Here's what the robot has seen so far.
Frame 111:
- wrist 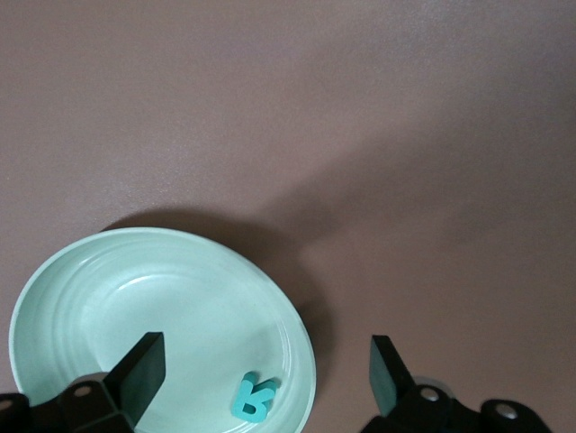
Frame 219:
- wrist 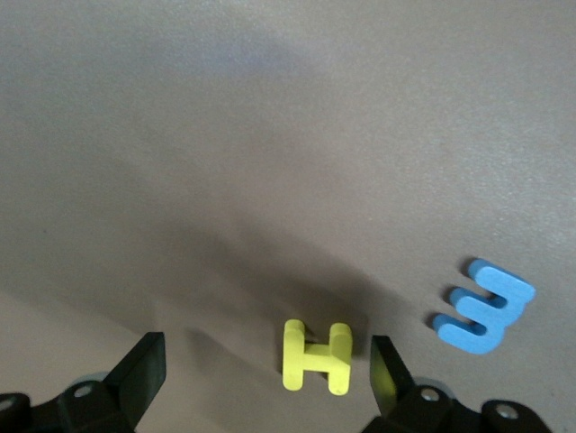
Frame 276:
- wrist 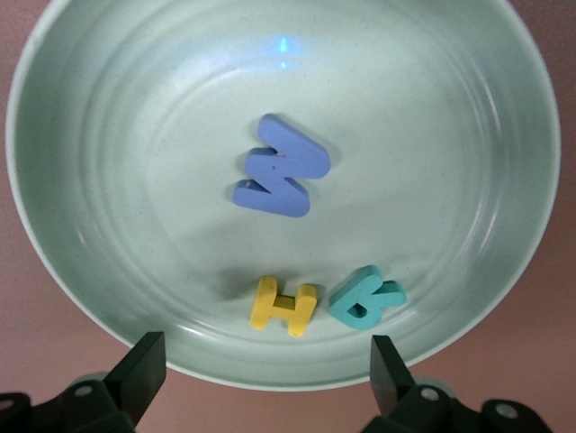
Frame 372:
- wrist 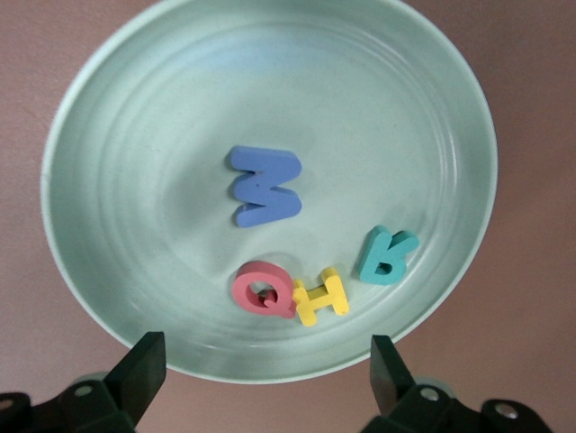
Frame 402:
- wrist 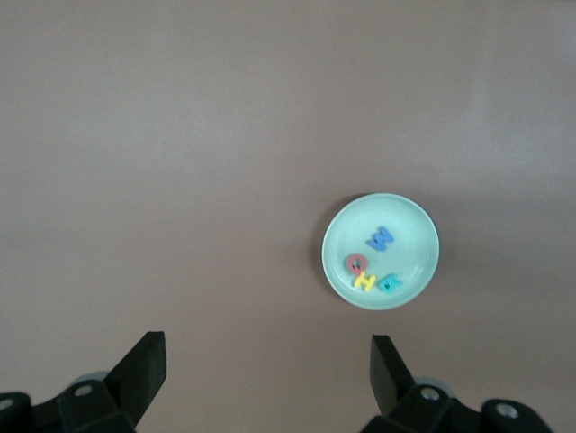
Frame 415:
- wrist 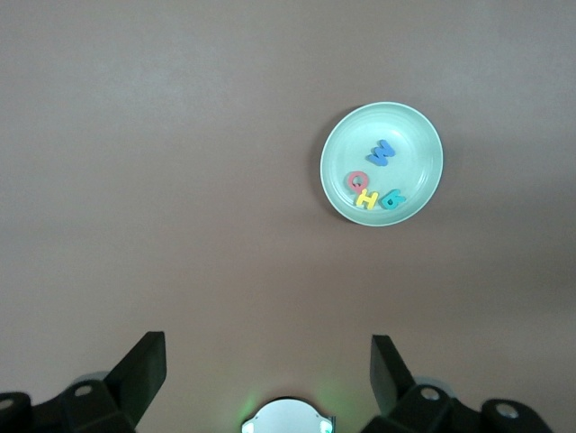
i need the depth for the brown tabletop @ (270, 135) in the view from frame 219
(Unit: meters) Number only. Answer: 0.133
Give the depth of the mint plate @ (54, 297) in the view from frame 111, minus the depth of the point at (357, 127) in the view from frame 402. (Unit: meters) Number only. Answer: -0.348
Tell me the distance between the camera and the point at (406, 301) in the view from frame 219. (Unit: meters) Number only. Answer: 0.146
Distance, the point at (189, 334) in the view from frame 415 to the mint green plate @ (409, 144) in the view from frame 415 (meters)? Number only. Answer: 0.525
